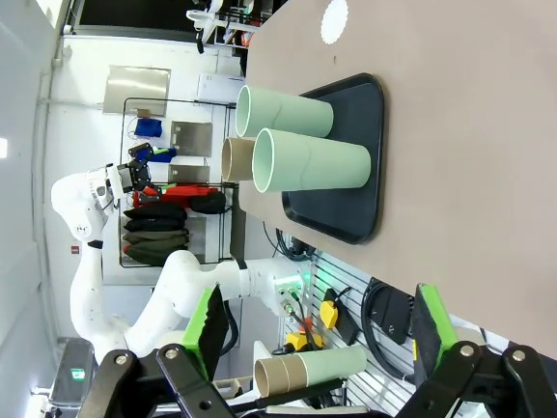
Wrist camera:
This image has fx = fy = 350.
Question: Find the true width of the cups. I need it in centimetres. Just the number.
Answer: 7.2

Question: Work out how long the cups is. I need it in centimetres. Just the number.
Answer: 17.4

Question: Along the viewing direction, how far away is the cardboard tube (centimetres)? Just the number.
Answer: 65.0

